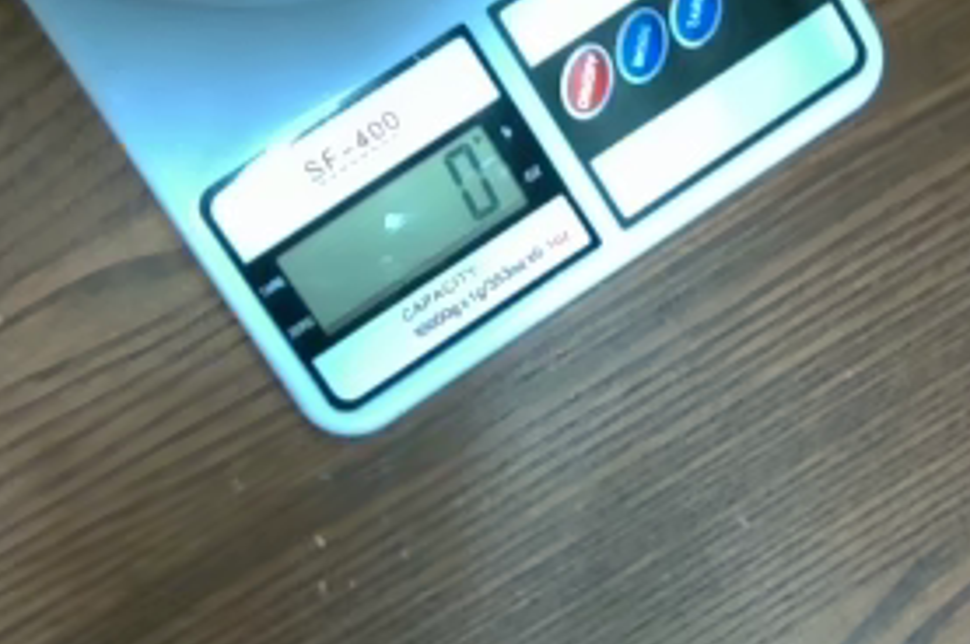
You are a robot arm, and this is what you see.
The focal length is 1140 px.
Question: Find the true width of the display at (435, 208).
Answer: 19 millimeters

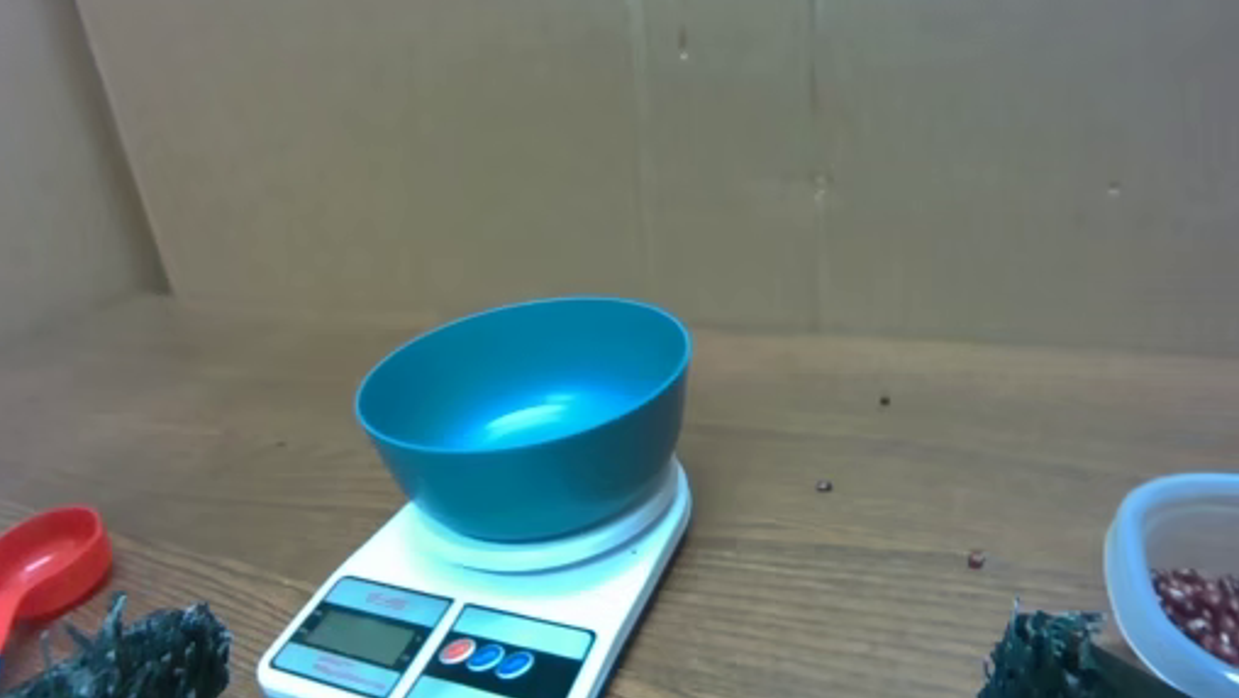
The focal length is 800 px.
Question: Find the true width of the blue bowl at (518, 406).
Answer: 137 millimeters

